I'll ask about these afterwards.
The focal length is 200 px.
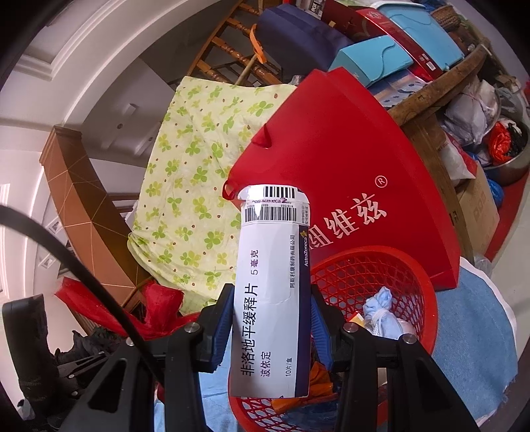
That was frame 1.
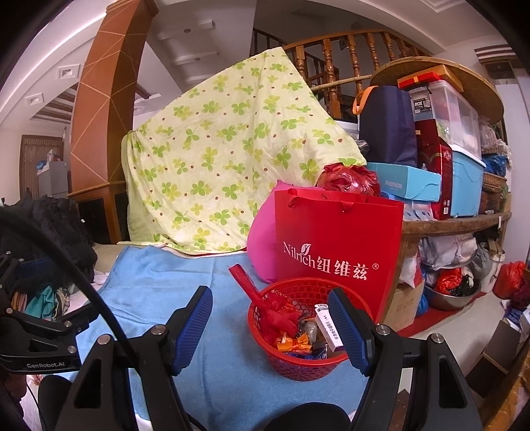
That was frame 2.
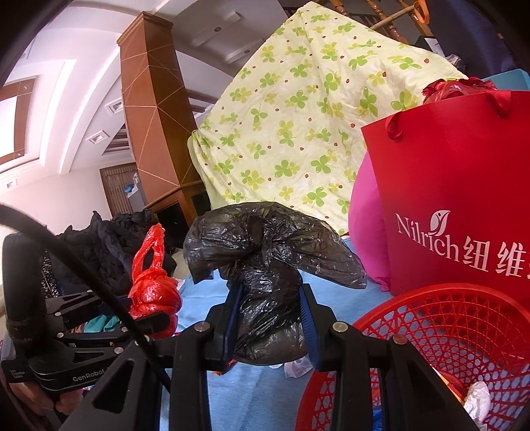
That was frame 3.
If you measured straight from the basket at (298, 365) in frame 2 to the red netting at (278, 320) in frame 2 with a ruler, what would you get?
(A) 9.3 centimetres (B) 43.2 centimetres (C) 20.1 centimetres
(A)
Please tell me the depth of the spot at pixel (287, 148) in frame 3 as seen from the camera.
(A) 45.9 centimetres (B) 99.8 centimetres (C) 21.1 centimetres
(B)
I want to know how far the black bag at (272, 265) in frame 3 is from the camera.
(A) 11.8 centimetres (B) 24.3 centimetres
(A)
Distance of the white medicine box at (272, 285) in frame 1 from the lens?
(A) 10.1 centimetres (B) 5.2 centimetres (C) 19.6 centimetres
(A)
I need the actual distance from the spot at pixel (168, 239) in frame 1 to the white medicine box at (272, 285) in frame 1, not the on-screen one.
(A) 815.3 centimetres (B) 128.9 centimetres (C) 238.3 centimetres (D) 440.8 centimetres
(B)
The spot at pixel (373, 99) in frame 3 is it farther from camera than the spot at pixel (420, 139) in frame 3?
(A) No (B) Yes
(B)
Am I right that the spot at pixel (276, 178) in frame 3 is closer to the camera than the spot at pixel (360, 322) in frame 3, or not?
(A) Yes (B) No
(B)
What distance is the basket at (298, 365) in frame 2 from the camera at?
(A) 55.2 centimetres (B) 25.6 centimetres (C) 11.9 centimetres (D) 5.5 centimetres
(B)
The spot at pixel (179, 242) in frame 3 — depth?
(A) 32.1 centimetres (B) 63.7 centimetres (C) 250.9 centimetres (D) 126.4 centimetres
(D)
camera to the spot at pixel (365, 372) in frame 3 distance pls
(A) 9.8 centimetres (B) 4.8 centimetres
(B)
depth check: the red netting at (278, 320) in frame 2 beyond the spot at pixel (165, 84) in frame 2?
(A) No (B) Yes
(A)
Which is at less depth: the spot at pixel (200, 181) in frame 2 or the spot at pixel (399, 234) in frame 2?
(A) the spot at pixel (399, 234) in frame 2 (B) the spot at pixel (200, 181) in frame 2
(A)
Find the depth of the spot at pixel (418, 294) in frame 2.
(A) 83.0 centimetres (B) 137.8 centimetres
(A)
